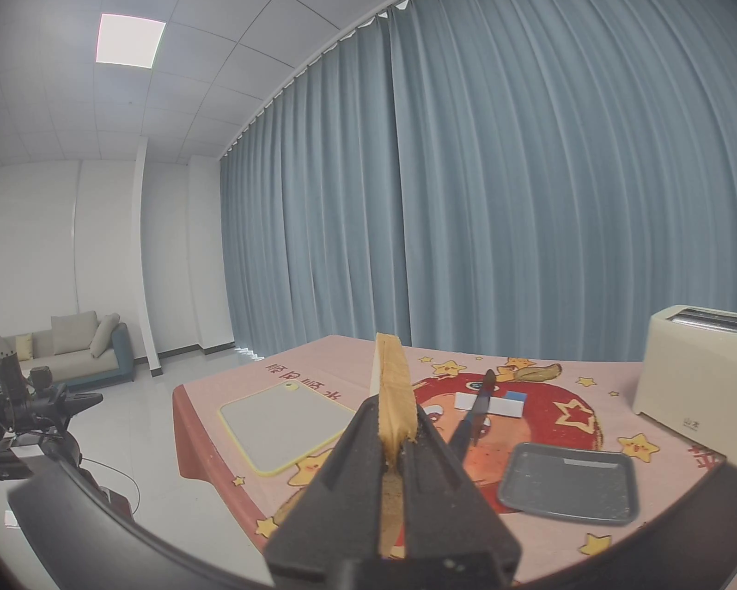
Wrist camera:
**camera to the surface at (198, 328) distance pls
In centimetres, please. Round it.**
roughly 313 centimetres

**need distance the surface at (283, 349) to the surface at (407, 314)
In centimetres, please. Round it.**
roughly 157 centimetres

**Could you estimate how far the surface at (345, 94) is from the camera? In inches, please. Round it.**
roughly 54 inches

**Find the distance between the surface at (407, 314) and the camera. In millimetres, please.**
roughly 1301 millimetres

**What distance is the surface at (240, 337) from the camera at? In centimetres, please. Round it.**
roughly 321 centimetres

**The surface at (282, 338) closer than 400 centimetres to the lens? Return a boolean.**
true

